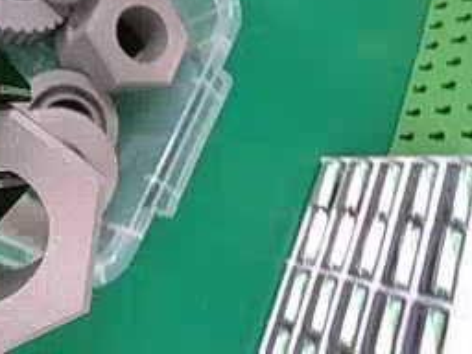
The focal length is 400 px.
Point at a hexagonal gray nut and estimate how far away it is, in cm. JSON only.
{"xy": [146, 37], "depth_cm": 38.6}
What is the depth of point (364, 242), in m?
0.485
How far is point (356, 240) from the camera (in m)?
0.491
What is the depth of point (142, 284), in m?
0.444
